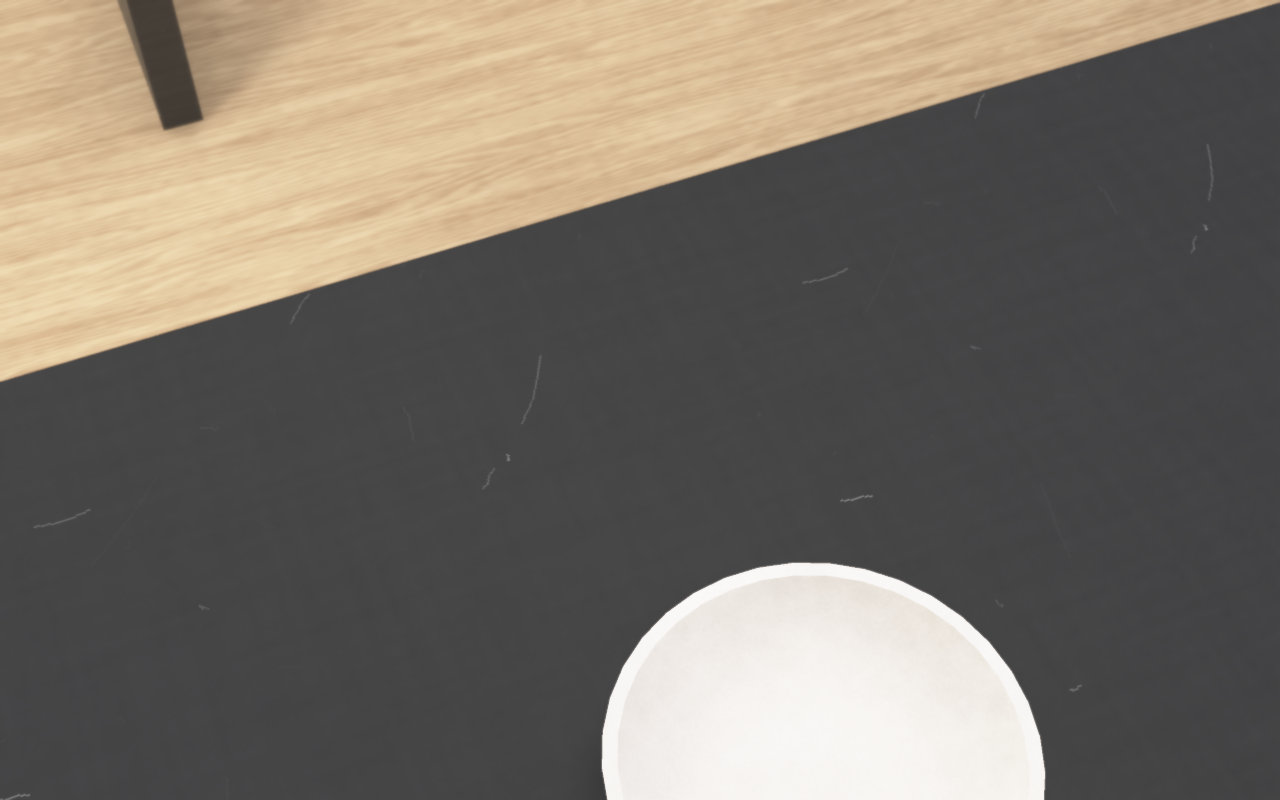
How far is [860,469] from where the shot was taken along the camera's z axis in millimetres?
406

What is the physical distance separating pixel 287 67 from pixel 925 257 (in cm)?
115.9

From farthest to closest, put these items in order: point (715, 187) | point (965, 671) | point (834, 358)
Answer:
1. point (715, 187)
2. point (834, 358)
3. point (965, 671)

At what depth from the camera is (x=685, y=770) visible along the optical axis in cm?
35.5

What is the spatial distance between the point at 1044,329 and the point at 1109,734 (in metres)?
0.110

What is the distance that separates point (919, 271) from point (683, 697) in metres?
0.141

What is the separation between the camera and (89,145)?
1451 mm

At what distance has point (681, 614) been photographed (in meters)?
0.357

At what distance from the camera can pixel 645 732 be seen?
351 mm

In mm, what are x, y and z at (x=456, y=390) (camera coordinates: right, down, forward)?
(-44, -2, 418)

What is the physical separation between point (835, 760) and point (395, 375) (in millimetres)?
143

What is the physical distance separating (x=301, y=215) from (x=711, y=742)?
1109 mm

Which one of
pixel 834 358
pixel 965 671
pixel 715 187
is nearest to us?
pixel 965 671

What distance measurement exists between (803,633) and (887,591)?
0.81 inches

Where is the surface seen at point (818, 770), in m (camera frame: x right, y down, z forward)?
(0.037, 0.076, 0.356)

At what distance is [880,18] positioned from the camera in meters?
1.560

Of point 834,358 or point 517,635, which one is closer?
point 517,635

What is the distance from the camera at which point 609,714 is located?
1.126 ft

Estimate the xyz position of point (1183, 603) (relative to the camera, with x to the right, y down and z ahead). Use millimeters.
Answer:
(121, 45, 386)

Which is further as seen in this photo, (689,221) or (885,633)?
(689,221)

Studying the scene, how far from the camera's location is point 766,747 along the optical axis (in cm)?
35.9

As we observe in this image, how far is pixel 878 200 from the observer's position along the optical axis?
18.02 inches
